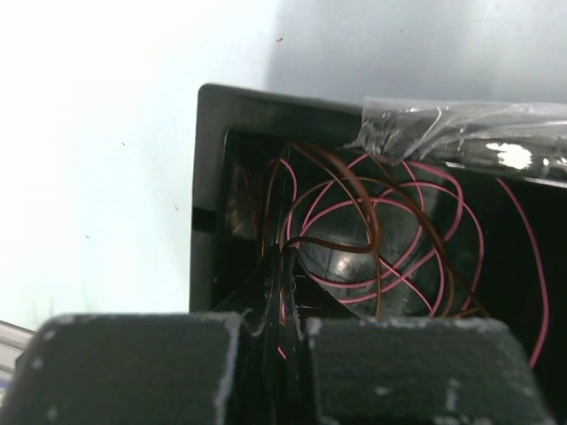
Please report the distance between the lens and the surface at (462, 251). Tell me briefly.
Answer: Depth: 0.167 metres.
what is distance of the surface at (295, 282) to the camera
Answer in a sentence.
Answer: I'd say 0.103 metres.
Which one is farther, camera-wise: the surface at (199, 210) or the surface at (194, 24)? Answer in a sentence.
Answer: The surface at (194, 24) is further away.
